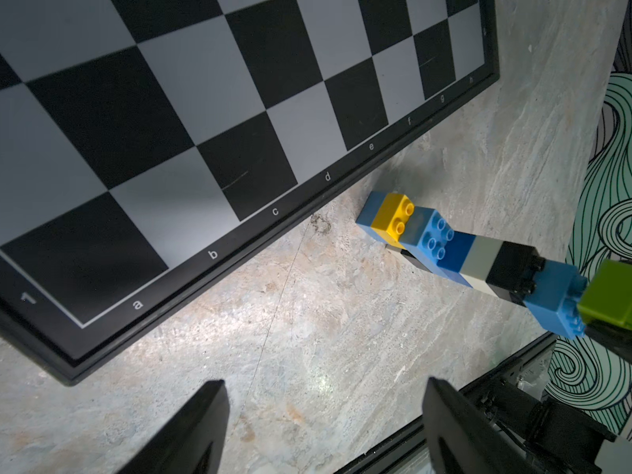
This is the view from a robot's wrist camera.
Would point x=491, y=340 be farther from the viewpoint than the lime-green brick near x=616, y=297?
Yes.

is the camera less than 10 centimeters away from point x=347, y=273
No.

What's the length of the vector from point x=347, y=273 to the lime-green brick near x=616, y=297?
Point x=347, y=273 and the lime-green brick near x=616, y=297 are 176 millimeters apart.

